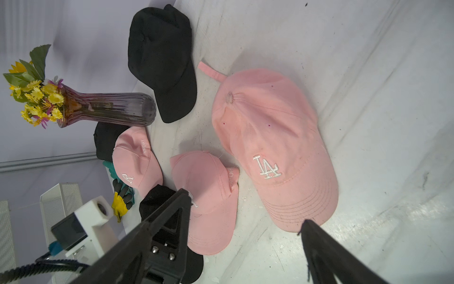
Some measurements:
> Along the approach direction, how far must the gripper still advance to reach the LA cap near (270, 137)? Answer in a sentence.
The axial distance from the jaws to the LA cap near (270, 137) is 13.8 cm.
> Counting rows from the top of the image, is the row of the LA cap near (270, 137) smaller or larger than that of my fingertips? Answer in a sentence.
The row number is smaller for the LA cap near (270, 137).
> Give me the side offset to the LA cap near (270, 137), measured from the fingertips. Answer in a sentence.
The TCP must translate sideways to align with the LA cap near (270, 137), by 6.2 cm right.
